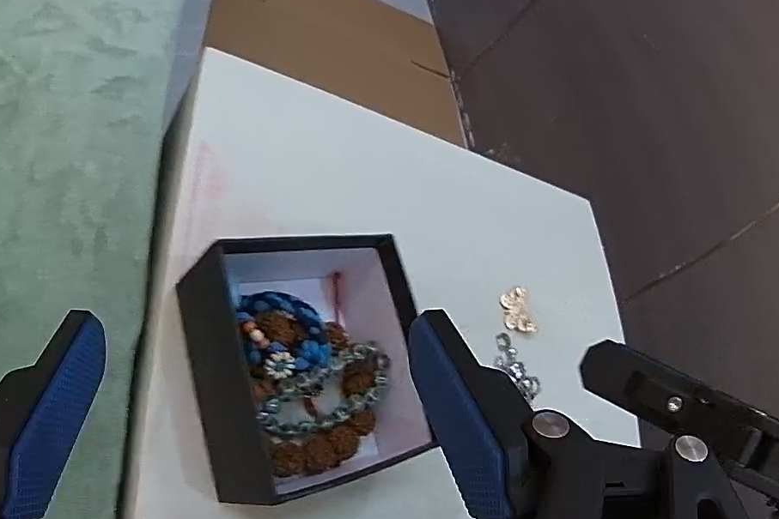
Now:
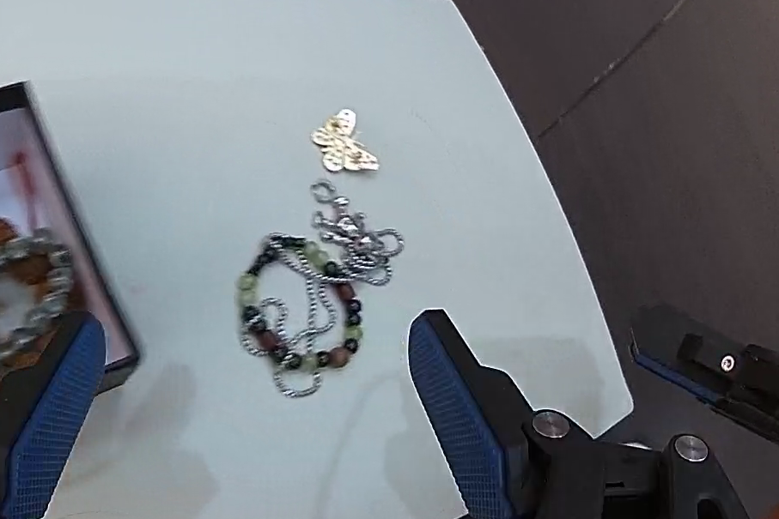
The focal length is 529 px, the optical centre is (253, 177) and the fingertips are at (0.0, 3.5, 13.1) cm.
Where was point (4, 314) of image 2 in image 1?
[324, 394]
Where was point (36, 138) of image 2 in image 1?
[392, 277]
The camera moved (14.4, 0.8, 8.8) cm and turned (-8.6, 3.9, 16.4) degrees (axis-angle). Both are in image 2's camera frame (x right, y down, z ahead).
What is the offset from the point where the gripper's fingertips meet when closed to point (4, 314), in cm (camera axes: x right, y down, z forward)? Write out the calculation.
Same point in image 1: (324, 394)
Lens distortion: too large to triangulate
Depth by eye: about 19.0 cm
Right of the camera: about -10.0 cm
Down from the camera: about 5.5 cm
Offset = (right, down, depth) - fingertips = (-10.0, 5.5, 19.0) - (0.0, 3.5, 13.1) = (-10.0, 2.0, 5.9) cm
Is that point where the fingertips would close? no
